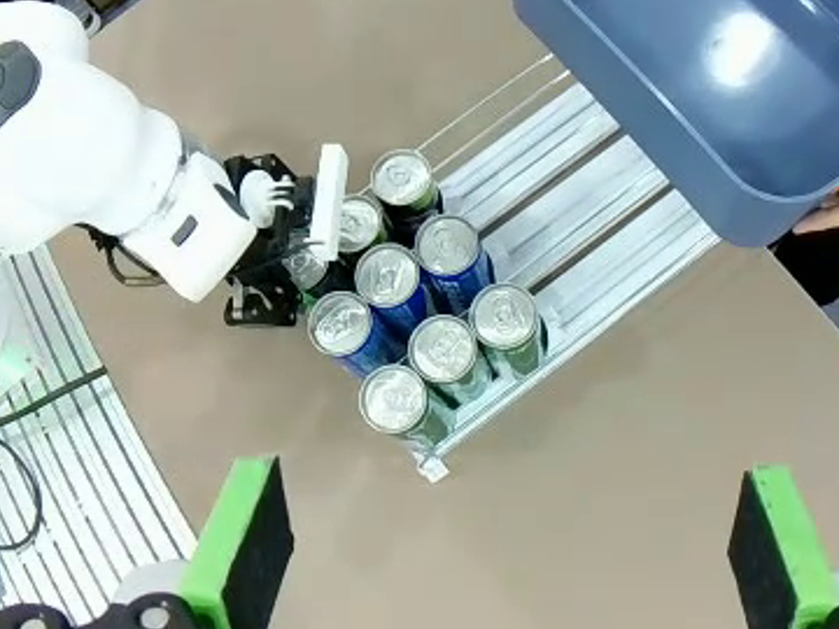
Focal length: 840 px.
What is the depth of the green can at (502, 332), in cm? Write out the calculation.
True size ~ 4.9 cm
Edge pixels: (481, 344), (539, 314)
Size in the image = sqrt((539 - 481)**2 + (344 - 314)**2) = 65 px
Distance = focal length * true size / size in the image = 840 * 4.9 / 65 = 63.3 cm
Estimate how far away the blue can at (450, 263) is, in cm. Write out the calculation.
True size ~ 4.7 cm
Edge pixels: (430, 276), (482, 245)
Size in the image = sqrt((482 - 430)**2 + (276 - 245)**2) = 61 px
Distance = focal length * true size / size in the image = 840 * 4.7 / 61 = 64.7 cm
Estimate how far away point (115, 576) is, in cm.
86.1
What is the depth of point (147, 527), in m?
0.88
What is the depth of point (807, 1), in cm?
55.5
